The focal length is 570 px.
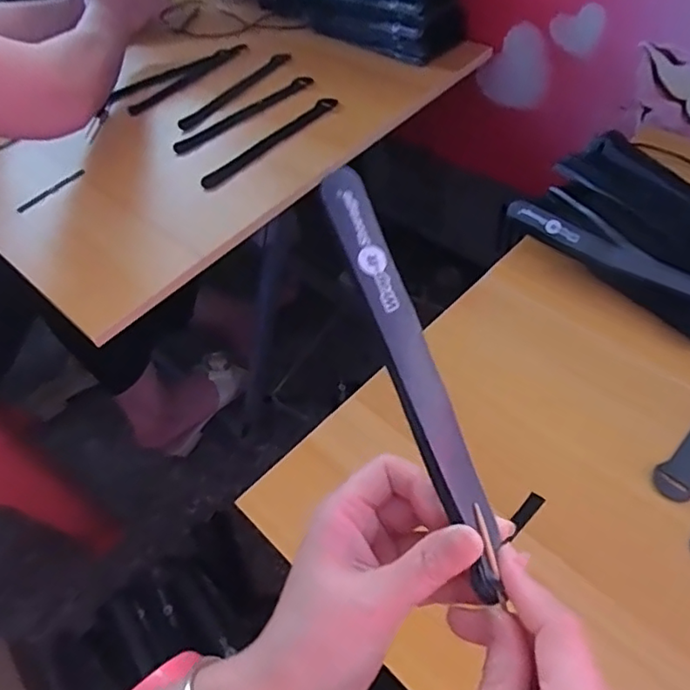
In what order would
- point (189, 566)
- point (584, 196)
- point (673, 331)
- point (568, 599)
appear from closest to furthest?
1. point (568, 599)
2. point (673, 331)
3. point (584, 196)
4. point (189, 566)

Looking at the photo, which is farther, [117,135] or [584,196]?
[117,135]

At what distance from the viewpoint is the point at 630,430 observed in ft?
1.38

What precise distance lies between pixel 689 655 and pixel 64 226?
723 millimetres

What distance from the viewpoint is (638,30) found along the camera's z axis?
0.66 meters

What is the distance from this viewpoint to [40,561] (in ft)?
3.17

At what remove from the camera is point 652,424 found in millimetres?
420

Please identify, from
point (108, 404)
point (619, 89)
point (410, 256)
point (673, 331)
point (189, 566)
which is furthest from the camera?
point (410, 256)

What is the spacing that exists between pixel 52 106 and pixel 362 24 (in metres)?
0.45

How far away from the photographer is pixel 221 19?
3.315ft

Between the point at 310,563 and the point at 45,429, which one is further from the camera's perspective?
the point at 45,429

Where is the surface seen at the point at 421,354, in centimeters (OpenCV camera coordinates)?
(3.5, 0.4, 25.9)

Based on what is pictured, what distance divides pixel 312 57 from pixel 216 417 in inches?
23.38

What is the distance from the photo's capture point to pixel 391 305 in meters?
0.26

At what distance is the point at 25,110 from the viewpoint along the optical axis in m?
0.76

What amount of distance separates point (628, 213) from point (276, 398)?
592 mm

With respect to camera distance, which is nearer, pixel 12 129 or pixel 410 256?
pixel 12 129

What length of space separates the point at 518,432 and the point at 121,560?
778 millimetres

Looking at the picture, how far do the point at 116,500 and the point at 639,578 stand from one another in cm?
90.8

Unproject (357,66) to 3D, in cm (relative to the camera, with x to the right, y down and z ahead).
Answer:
(1.8, -38.6, 78.9)

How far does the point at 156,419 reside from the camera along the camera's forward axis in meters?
0.91

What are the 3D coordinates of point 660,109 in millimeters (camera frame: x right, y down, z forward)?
(380, -284, 685)

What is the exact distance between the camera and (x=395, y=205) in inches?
45.28
